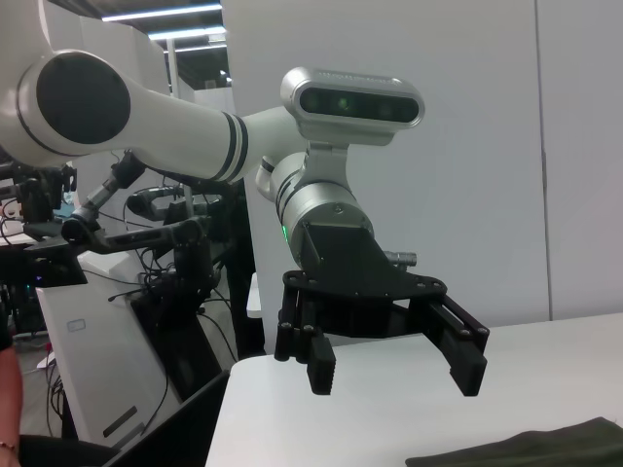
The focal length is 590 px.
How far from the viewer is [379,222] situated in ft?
2.626

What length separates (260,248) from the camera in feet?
2.639

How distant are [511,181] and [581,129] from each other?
0.362ft

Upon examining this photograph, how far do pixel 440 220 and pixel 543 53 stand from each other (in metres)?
0.250

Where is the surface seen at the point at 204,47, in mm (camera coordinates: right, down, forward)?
(-743, -1253, 3936)

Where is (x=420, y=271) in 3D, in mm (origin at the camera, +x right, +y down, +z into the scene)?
(143, 50, 816)

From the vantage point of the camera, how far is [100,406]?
5.337 ft

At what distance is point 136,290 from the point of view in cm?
162.3

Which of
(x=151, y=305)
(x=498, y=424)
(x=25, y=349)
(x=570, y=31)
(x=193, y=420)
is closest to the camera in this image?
(x=498, y=424)

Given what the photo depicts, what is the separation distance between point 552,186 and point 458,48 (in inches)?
8.76

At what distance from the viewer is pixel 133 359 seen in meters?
1.617

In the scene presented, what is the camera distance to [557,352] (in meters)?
0.689

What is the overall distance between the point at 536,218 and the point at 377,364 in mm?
300

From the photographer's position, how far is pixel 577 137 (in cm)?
78.3

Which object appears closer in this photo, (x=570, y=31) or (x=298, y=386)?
(x=298, y=386)

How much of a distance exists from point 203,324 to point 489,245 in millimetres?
1181

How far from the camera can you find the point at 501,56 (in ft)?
2.509

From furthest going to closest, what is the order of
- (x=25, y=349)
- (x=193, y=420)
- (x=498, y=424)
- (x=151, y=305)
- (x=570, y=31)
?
(x=25, y=349), (x=151, y=305), (x=570, y=31), (x=193, y=420), (x=498, y=424)

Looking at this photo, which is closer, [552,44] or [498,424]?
[498,424]

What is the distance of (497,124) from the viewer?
30.61 inches

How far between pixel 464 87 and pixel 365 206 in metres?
0.200

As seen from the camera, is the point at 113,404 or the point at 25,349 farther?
the point at 25,349

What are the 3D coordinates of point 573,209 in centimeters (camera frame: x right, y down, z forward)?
(34.5, -3.5, 80.0)
